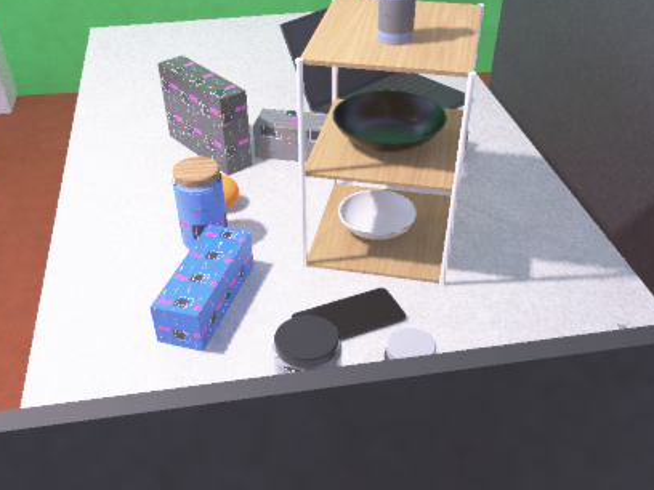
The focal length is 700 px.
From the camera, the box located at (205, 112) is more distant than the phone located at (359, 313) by 0.28 m.
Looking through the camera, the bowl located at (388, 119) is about 1.14 m away.
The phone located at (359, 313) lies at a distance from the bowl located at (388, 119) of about 0.32 m.
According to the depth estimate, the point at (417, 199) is 1.27 m from the camera.
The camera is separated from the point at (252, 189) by 1.31 m.
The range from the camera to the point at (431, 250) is 1.15 m.
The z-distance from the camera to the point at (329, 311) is 1.03 m.
